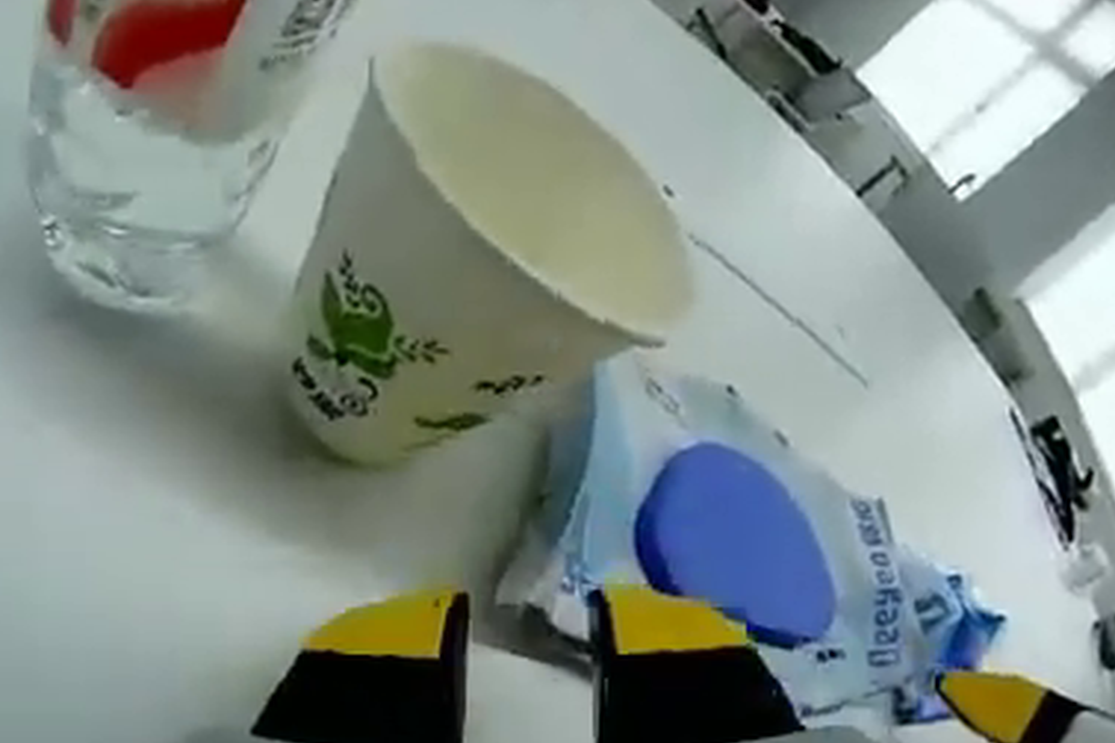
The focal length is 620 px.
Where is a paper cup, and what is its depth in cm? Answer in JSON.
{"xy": [494, 252], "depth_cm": 8.7}
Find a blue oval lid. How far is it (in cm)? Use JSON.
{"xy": [724, 538], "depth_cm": 19.2}
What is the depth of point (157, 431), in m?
0.118
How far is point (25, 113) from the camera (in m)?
0.130
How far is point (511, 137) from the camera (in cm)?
13.2
